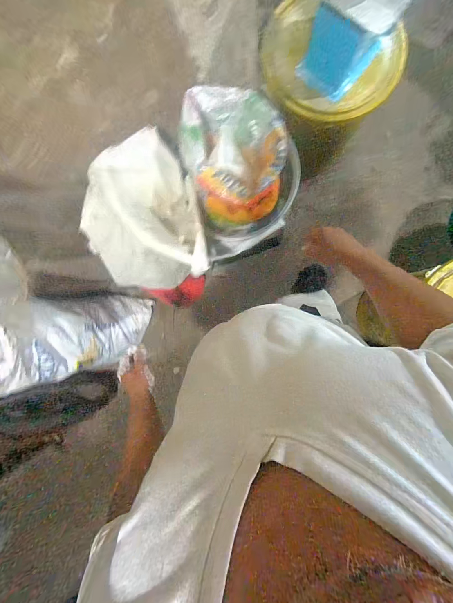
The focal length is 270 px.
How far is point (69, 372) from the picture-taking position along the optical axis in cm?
102.4

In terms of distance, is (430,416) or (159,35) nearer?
(430,416)

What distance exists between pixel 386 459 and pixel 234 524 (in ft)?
0.334

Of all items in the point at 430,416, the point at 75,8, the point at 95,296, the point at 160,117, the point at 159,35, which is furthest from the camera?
the point at 95,296

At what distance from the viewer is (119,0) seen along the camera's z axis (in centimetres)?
47.5

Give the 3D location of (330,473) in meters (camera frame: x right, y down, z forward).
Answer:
(0.062, 0.102, 0.161)

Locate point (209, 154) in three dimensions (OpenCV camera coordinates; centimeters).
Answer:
(-4.5, -39.0, 69.3)

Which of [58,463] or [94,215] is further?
[58,463]

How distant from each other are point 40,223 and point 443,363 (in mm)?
899

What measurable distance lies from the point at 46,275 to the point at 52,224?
18.5 cm

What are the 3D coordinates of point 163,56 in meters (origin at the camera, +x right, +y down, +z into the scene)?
(-0.145, -0.567, 0.601)

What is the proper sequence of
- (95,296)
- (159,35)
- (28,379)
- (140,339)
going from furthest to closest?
1. (140,339)
2. (95,296)
3. (28,379)
4. (159,35)

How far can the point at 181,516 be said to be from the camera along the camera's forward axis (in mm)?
197

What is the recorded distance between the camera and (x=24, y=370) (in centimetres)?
83.1

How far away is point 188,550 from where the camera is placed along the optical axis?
0.178 m

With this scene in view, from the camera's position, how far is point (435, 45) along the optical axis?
52.72 inches

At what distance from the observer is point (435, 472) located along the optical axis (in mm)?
141

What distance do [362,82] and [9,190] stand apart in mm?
1062

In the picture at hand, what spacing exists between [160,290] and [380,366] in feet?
3.254

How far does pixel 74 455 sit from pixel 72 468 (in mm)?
84

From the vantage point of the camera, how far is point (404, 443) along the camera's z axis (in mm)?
156

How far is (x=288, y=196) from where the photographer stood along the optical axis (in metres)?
0.887

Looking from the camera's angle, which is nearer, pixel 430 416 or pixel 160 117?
pixel 430 416
